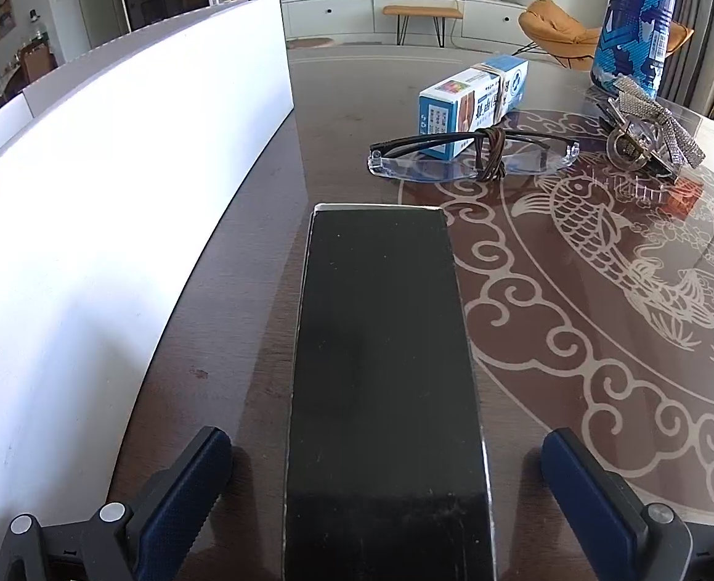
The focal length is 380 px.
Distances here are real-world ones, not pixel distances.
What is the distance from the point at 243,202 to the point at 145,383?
11.3cm

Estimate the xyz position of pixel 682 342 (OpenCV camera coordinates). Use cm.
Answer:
(14.8, 2.0, 12.5)

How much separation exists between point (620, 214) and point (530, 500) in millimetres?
175

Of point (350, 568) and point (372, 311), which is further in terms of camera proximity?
point (372, 311)

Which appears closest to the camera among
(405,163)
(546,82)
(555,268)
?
(555,268)

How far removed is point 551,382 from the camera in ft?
0.398

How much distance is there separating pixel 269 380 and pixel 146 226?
0.251 ft

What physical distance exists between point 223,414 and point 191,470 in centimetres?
4.0

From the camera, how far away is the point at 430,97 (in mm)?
190

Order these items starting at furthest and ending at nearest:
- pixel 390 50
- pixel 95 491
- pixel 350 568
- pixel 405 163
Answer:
1. pixel 390 50
2. pixel 405 163
3. pixel 95 491
4. pixel 350 568

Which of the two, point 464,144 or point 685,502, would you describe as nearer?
point 685,502

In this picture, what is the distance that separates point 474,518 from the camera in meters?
0.073

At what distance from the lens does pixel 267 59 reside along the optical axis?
8.70 inches

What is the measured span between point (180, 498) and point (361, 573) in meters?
0.046

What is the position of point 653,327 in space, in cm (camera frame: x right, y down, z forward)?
(13.2, 1.4, 13.2)

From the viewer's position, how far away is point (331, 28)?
2249 mm

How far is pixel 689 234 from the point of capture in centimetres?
17.3

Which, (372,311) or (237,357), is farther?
(237,357)

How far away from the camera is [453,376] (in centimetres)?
10.0

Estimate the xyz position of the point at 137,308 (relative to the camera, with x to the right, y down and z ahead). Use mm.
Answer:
(-84, 5, 128)

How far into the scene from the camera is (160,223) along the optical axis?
0.456ft

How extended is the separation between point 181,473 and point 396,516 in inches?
2.11

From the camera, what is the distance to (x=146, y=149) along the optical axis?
12.3 cm
